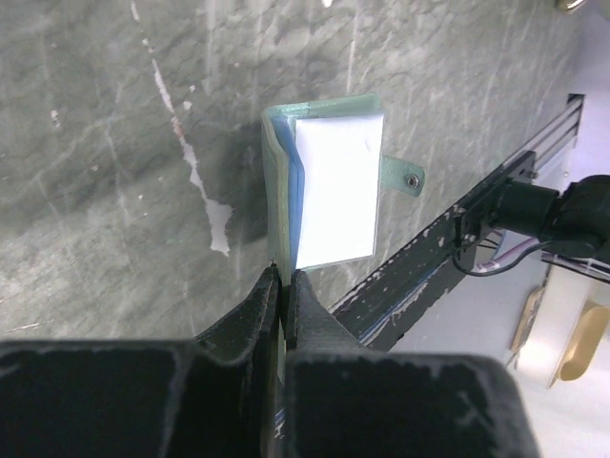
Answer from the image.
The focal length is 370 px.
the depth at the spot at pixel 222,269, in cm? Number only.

23.5

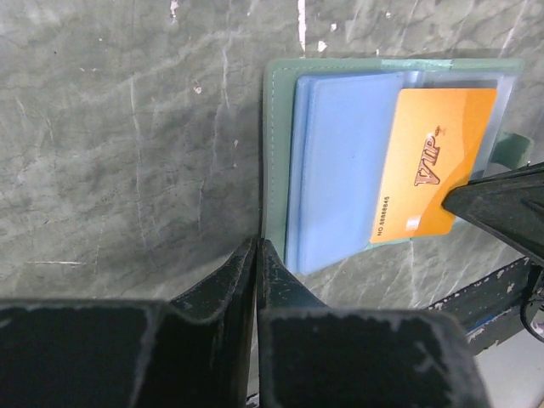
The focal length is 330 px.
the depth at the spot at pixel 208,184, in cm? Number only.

13.6

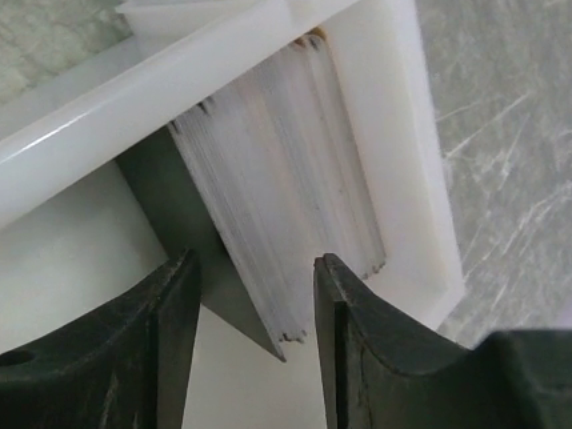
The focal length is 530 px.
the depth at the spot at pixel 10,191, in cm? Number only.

7.8

